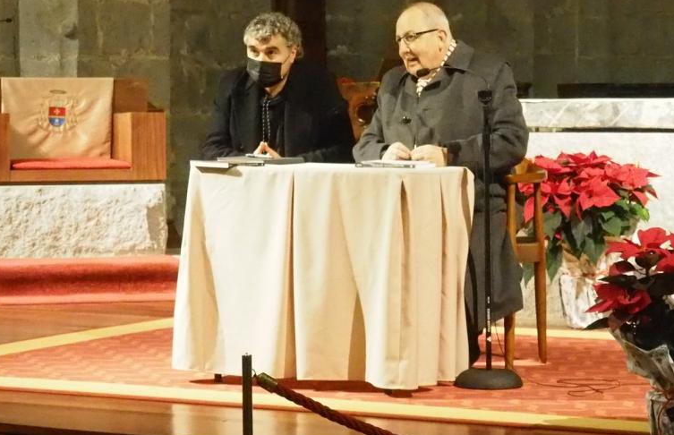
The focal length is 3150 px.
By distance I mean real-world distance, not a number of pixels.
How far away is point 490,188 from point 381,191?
3.35 feet

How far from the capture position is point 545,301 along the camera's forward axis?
11.2 metres

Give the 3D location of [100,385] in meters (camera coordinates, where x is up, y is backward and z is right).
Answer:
(-0.54, -10.11, -0.76)

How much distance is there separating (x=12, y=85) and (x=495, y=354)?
202 inches

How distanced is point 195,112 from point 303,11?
1.89 metres

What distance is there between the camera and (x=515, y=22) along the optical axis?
72.2 ft

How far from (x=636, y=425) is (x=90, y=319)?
205 inches

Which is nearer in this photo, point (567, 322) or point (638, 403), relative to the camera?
point (638, 403)

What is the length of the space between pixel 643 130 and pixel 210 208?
3428mm

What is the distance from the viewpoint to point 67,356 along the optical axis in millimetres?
11372

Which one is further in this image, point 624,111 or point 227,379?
point 624,111

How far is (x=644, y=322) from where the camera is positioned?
782 cm

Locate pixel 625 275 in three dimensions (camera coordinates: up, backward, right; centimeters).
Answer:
(-14, -782, 72)

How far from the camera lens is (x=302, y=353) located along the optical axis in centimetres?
978

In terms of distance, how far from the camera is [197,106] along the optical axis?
19999 millimetres

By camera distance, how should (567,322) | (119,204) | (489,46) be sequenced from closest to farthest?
(567,322), (119,204), (489,46)

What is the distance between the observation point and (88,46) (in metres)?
17.5

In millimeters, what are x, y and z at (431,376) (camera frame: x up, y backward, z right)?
(-495, -9805, 296)

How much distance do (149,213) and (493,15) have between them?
251 inches

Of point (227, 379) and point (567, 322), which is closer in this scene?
point (227, 379)

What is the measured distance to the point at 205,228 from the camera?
10228 millimetres

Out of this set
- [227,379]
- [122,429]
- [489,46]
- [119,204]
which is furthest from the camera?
[489,46]

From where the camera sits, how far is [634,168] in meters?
12.4
